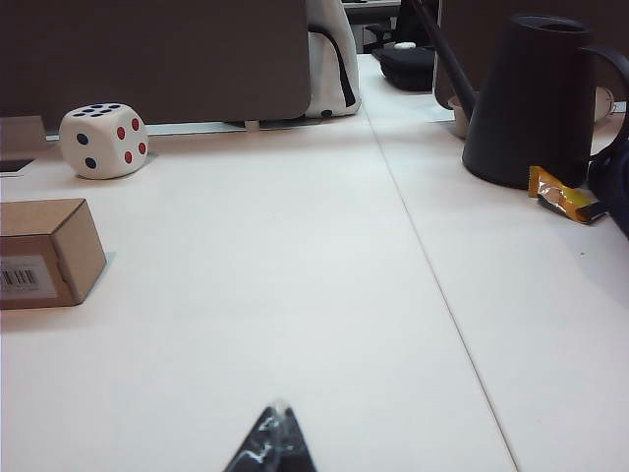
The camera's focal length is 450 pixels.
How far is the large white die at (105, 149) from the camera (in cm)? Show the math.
Real size ≈ 10.0 cm
Edge pixels: (96, 105), (111, 177)
Size in pixels = sqrt((111 - 96)^2 + (177 - 105)^2) = 74 px
Distance = focal length * real size / size in pixels = 450 * 10.0 / 74 = 60.8 cm
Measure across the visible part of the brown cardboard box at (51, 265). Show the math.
Real size ≈ 8.9 cm
Edge pixels: (49, 200), (53, 306)
Size in pixels = sqrt((53 - 49)^2 + (306 - 200)^2) = 106 px
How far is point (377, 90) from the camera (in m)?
0.960
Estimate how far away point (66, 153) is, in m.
0.586
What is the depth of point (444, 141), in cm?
66.8
